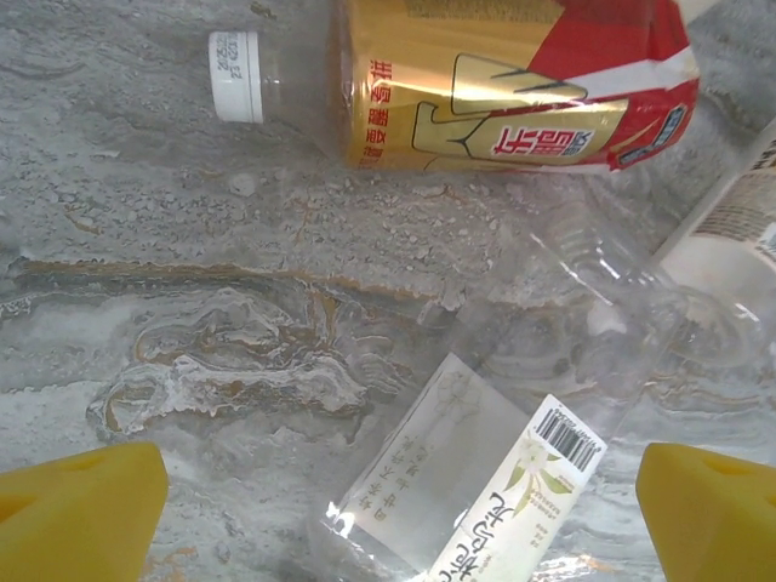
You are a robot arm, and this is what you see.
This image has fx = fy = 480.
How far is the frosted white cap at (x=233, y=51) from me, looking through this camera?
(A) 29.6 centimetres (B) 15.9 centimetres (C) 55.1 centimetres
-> (B)
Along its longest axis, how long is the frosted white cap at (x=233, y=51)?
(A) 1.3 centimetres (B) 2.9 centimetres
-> (B)
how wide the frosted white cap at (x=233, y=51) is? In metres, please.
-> 0.016 metres.
